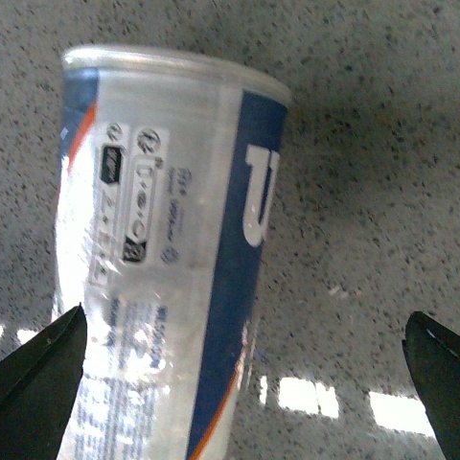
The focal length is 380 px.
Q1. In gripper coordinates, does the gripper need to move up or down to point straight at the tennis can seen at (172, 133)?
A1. Up

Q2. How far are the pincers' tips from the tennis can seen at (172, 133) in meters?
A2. Roughly 0.052 m

